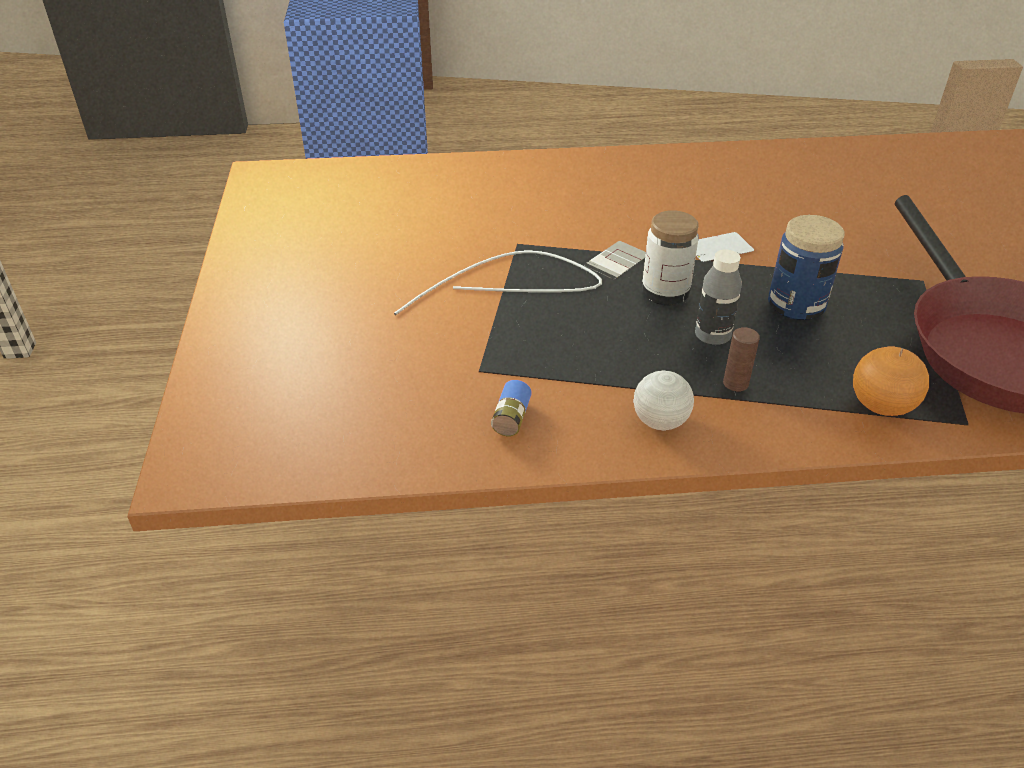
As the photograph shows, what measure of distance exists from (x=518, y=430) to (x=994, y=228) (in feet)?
2.779

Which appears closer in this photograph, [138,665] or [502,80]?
[138,665]

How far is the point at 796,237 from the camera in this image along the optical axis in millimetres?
1108

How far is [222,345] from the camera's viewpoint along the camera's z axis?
3.730ft

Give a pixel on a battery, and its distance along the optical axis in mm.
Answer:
(511, 408), 1001 mm

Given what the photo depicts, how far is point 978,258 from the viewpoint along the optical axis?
4.234ft

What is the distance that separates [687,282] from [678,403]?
25.7cm

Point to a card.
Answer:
(721, 243)

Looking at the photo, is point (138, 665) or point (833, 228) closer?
point (833, 228)

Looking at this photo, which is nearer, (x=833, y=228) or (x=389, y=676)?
(x=833, y=228)

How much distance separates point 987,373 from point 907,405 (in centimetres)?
16.7

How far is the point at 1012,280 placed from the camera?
1166mm

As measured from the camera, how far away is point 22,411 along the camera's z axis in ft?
7.607

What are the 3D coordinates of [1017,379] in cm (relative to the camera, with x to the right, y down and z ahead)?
(60.6, -0.5, 108.0)

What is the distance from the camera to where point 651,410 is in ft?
3.228

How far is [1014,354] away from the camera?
1.116m

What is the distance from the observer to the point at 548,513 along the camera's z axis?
81.18 inches

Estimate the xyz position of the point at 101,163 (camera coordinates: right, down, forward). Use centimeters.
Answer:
(-152.2, -81.8, 334.1)

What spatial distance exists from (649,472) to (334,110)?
159.8 cm
